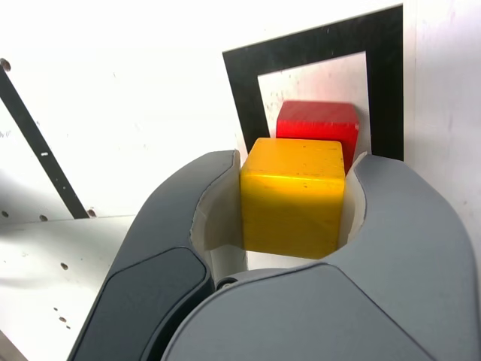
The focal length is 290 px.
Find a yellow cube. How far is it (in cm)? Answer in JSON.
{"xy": [291, 177], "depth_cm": 10.6}
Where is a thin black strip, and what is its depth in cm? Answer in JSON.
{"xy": [64, 186], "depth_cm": 26.6}
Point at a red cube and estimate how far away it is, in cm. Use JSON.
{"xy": [321, 120], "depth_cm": 14.3}
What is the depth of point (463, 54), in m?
0.149
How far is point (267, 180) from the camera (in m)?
0.108
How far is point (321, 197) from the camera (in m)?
0.105
